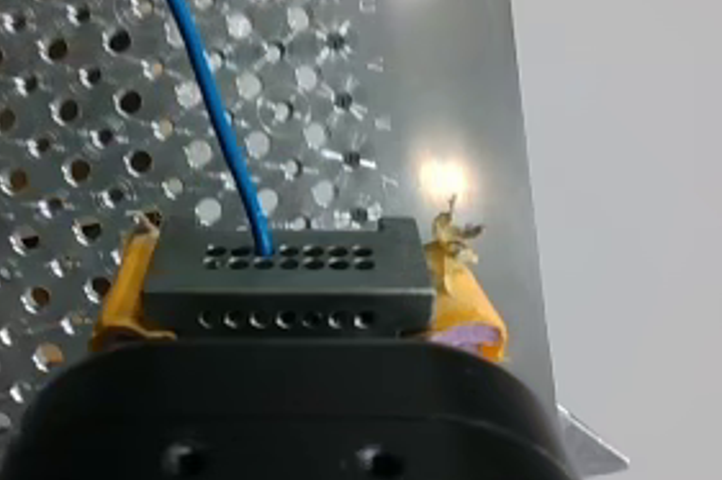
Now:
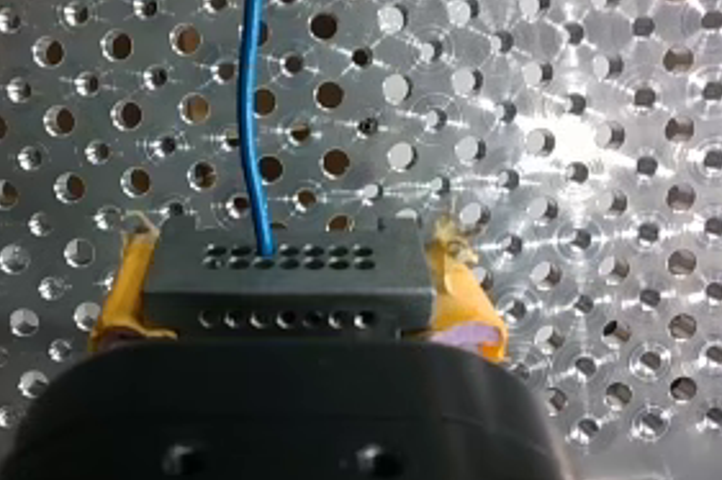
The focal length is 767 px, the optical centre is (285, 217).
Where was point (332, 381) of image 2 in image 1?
on the gripper
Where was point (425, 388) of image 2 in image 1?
on the gripper
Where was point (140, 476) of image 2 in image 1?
on the gripper
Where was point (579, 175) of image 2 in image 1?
hidden
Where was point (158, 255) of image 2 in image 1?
on the gripper
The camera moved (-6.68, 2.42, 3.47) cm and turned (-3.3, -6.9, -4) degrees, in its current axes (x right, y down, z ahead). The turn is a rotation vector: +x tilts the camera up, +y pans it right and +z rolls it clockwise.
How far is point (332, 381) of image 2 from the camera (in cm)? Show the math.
Match in image 1: it moves with the camera, so can't triangulate
Depth ≈ 8.0 cm
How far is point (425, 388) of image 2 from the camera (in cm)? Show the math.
Match in image 1: it moves with the camera, so can't triangulate
Depth ≈ 7.9 cm
